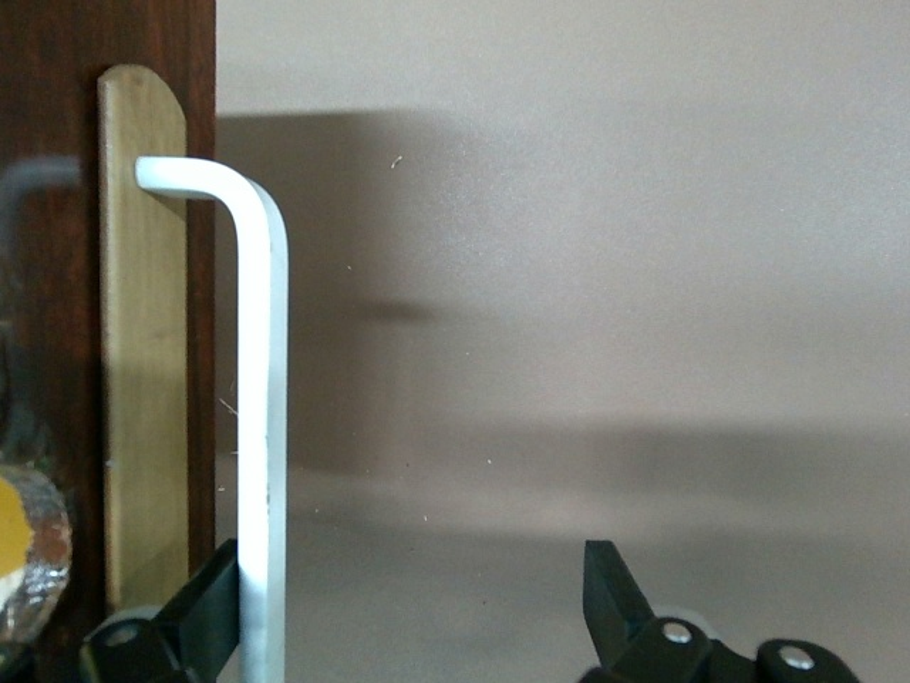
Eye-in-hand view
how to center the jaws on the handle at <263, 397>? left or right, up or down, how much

left by 0.034 metres, up by 0.054 metres

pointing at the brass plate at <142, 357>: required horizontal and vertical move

left by 0.063 metres, up by 0.063 metres

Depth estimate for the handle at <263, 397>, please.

0.124 metres

